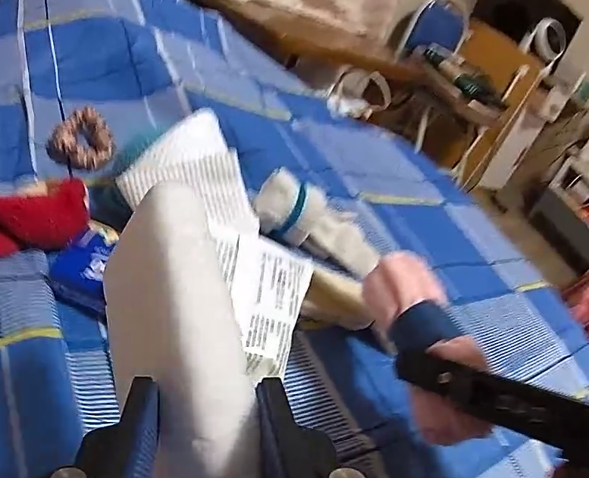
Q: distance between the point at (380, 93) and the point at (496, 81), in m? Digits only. 1.093
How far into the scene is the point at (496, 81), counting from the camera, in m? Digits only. 1.952
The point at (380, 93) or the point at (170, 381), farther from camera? point at (380, 93)
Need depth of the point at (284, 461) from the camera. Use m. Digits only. 0.080
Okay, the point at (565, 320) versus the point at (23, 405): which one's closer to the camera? point at (23, 405)
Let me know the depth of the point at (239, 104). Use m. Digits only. 0.546
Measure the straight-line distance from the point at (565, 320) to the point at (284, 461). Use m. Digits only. 0.610
